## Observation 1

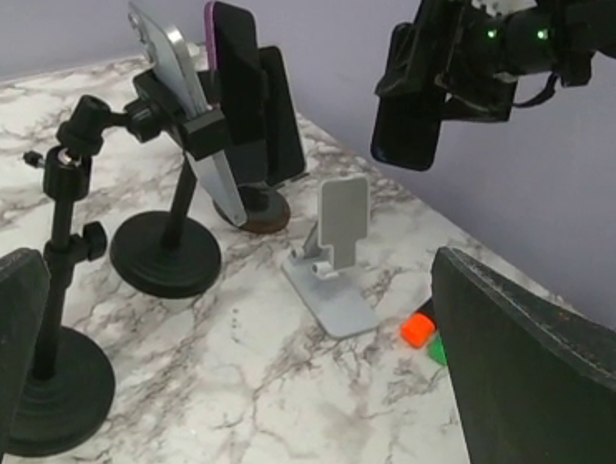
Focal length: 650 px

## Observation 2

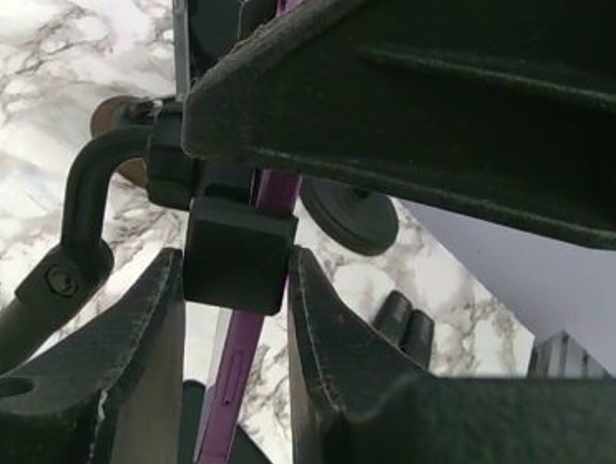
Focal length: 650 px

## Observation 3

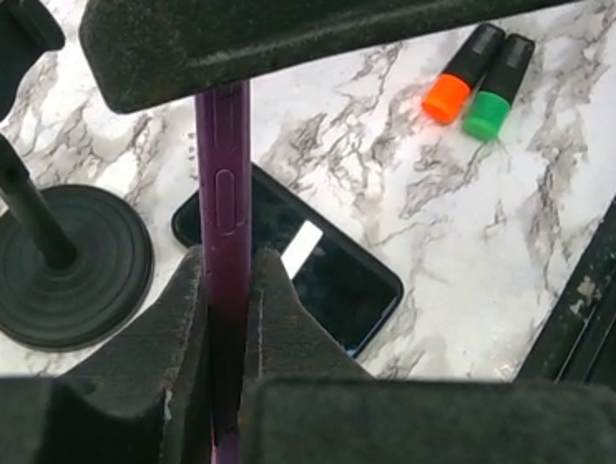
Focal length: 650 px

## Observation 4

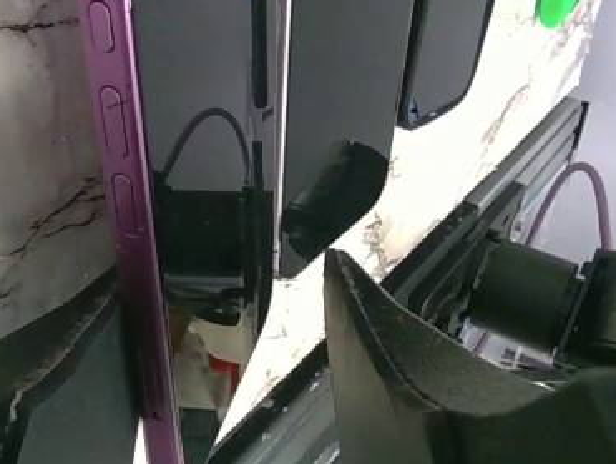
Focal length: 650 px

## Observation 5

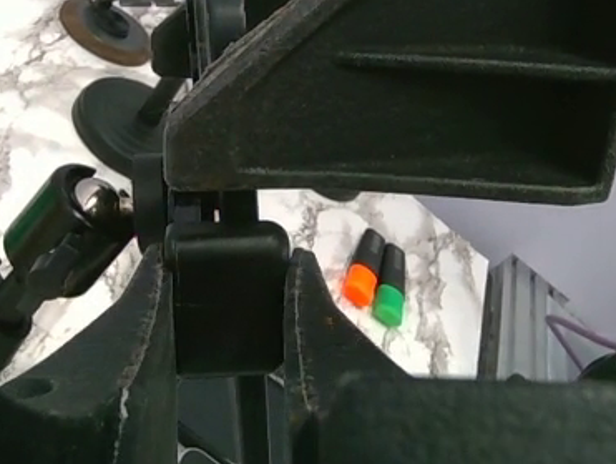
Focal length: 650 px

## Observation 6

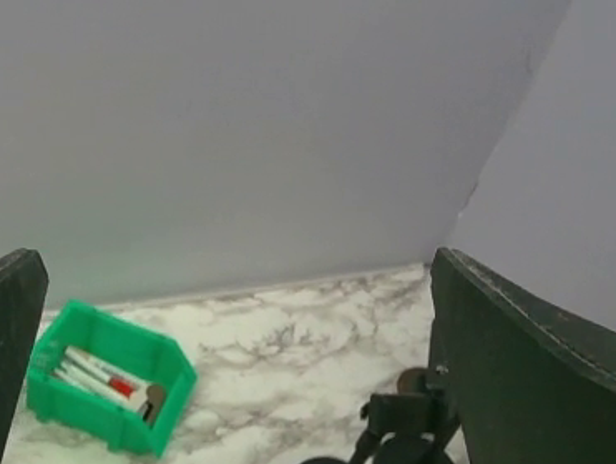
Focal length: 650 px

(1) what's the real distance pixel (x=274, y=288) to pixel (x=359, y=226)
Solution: 16.6 cm.
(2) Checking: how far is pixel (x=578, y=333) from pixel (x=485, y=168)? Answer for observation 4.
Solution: 11.0 cm.
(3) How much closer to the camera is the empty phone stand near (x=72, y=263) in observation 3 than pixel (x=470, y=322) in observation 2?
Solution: 22.5 cm.
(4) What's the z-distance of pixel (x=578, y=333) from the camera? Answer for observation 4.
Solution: 38.9 cm.
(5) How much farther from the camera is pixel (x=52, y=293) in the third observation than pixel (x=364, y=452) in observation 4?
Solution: 30.4 cm.
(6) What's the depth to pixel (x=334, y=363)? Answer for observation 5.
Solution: 8.5 cm.
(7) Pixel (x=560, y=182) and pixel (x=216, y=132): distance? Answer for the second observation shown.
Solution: 6.1 cm.
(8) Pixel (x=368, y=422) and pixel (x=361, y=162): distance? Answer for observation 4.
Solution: 13.5 cm.
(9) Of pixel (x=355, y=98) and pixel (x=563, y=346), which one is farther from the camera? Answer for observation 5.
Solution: Pixel (x=563, y=346).
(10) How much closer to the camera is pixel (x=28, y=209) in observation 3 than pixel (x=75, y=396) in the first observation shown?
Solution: 16.1 cm.
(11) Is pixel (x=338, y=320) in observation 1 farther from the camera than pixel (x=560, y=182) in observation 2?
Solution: Yes.
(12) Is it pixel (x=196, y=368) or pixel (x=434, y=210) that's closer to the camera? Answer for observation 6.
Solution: Pixel (x=196, y=368).
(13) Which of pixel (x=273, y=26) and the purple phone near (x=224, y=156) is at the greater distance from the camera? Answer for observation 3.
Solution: The purple phone near (x=224, y=156).
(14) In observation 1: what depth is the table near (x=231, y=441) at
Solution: 53.2 cm.
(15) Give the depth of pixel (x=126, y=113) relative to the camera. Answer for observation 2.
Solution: 47.4 cm.
